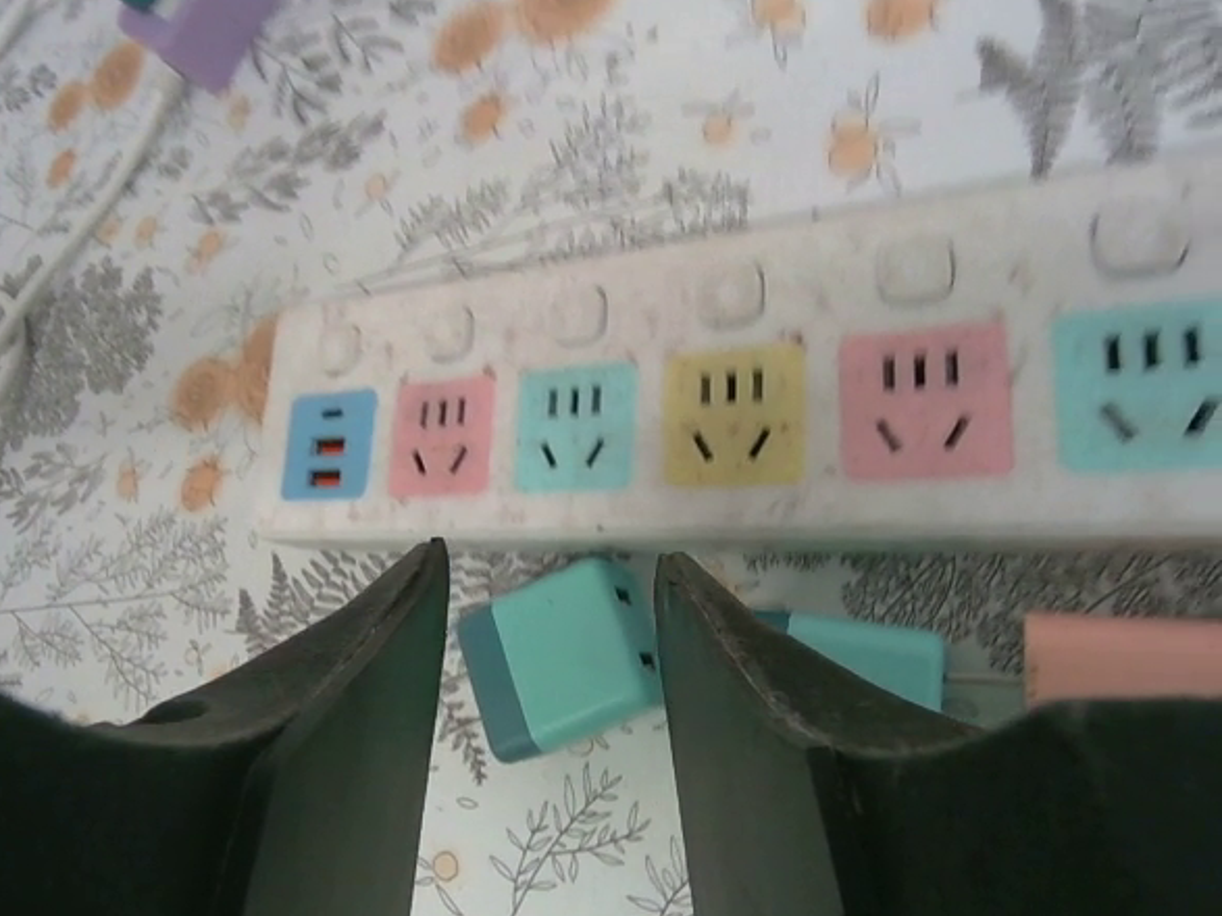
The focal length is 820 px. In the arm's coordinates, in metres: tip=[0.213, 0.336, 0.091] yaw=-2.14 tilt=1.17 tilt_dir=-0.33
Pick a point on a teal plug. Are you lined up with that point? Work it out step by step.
Teal plug: pixel (561, 677)
Spot straight below the gripper: (702, 602)
Gap right in the picture ≈ -0.028 m
Gap up in the picture ≈ -0.020 m
Picture right, in the arm's axes = (cos(yaw), sin(yaw)) = (cos(-2.14), sin(-2.14)) = (-0.539, -0.842)
Picture up, in the arm's axes = (-sin(yaw), cos(yaw)) = (0.842, -0.539)
Move = gap right · picture right + gap up · picture up = -0.028 · (-0.539, -0.842) + (-0.020) · (0.842, -0.539) = (-0.002, 0.034) m
Target = tip + move = (0.213, 0.336) + (-0.002, 0.034) = (0.211, 0.370) m
Distance to move = √((-0.002)² + 0.034²) = 0.034 m
Lined up (within 0.02 m)? 0.034 ≥ 0.02, so no
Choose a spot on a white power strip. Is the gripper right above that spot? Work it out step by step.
White power strip: pixel (723, 302)
Spot straight below the gripper: (702, 602)
Gap right in the picture ≈ 0.019 m
Gap up in the picture ≈ 0.070 m
Picture right, in the arm's axes = (cos(yaw), sin(yaw)) = (cos(-2.14), sin(-2.14)) = (-0.539, -0.842)
Picture up, in the arm's axes = (-sin(yaw), cos(yaw)) = (0.842, -0.539)
Move = gap right · picture right + gap up · picture up = 0.019 · (-0.539, -0.842) + 0.070 · (0.842, -0.539) = (0.049, -0.054) m
Target = tip + move = (0.213, 0.336) + (0.049, -0.054) = (0.262, 0.282) m
Distance to move = √(0.049² + (-0.054)²) = 0.073 m
Lined up (within 0.02 m)? 0.073 ≥ 0.02, so no
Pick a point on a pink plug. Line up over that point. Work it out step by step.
Pink plug: pixel (1118, 656)
Spot straight below the gripper: (702, 602)
Gap right in the picture ≈ 0.090 m
Gap up in the picture ≈ -0.015 m
Picture right, in the arm's axes = (cos(yaw), sin(yaw)) = (cos(-2.14), sin(-2.14)) = (-0.539, -0.842)
Picture up, in the arm's axes = (-sin(yaw), cos(yaw)) = (0.842, -0.539)
Move = gap right · picture right + gap up · picture up = 0.090 · (-0.539, -0.842) + (-0.015) · (0.842, -0.539) = (-0.061, -0.068) m
Target = tip + move = (0.213, 0.336) + (-0.061, -0.068) = (0.152, 0.268) m
Distance to move = √((-0.061)² + (-0.068)²) = 0.091 m
Lined up before moving (within 0.02 m)? 0.091 ≥ 0.02, so no
